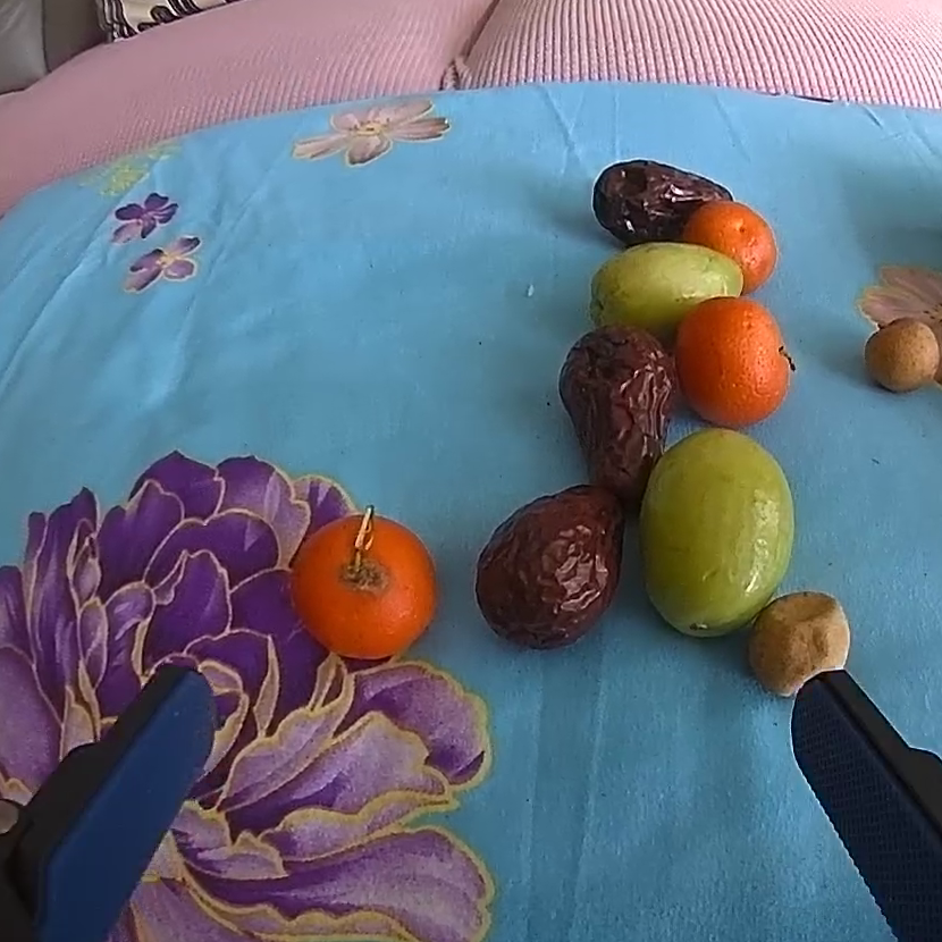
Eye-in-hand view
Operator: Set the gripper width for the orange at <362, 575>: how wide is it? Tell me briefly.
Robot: For the orange at <362, 575>, the width is 3.6 centimetres.
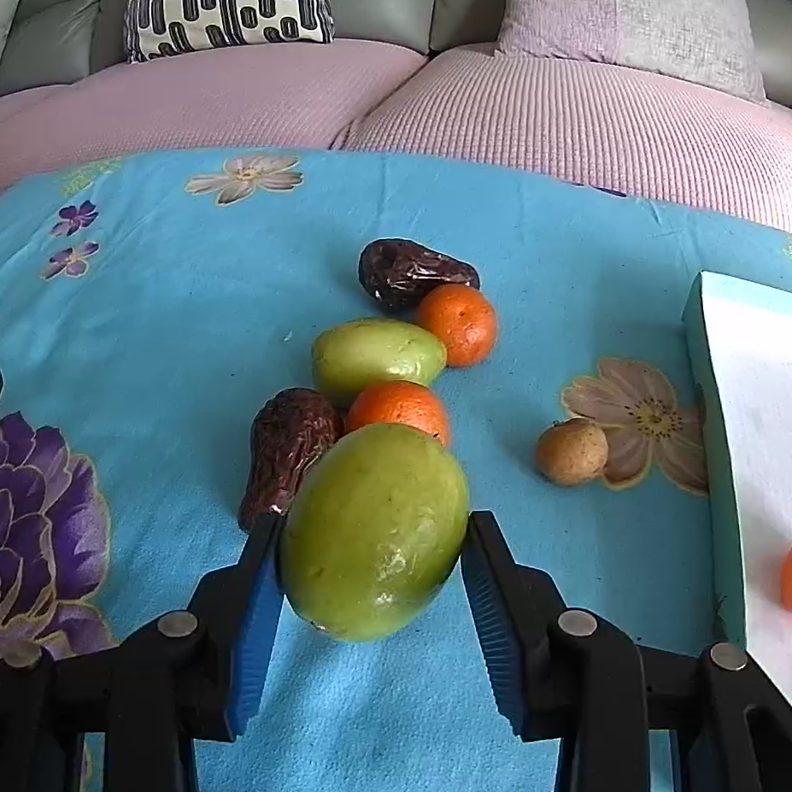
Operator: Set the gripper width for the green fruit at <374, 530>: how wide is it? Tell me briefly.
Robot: For the green fruit at <374, 530>, the width is 3.6 centimetres.
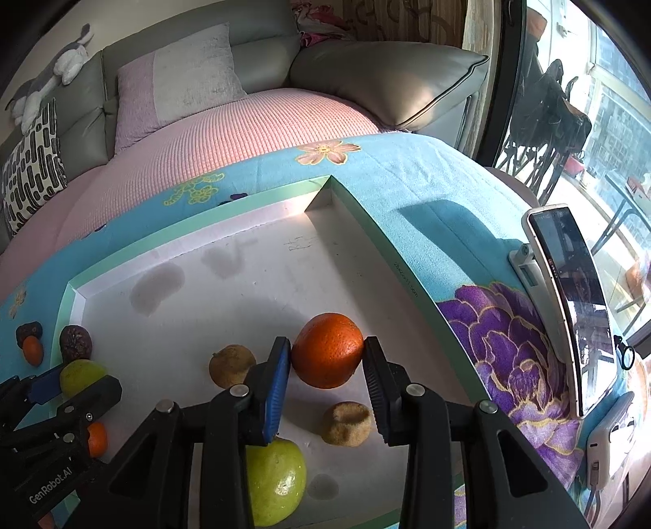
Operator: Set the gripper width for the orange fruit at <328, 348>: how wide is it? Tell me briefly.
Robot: For the orange fruit at <328, 348>, the width is 3.0 centimetres.
